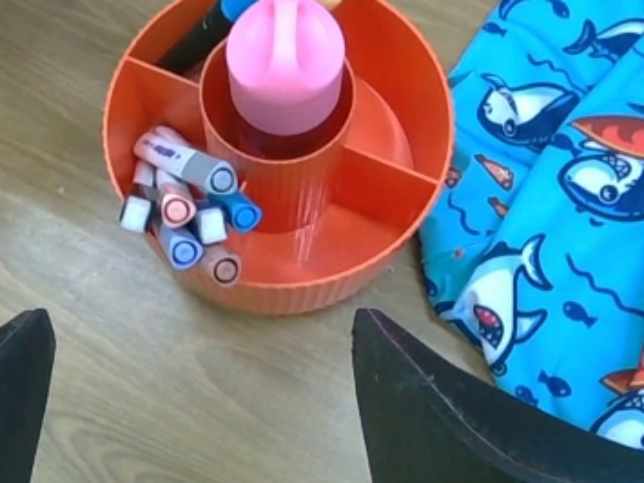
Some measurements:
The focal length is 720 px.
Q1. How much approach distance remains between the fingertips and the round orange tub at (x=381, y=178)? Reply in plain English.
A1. The round orange tub is 135 millimeters ahead.

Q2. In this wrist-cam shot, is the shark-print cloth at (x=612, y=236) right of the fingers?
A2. Yes

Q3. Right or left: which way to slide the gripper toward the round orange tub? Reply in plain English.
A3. Right.

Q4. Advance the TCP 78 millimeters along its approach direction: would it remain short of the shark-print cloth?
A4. Yes

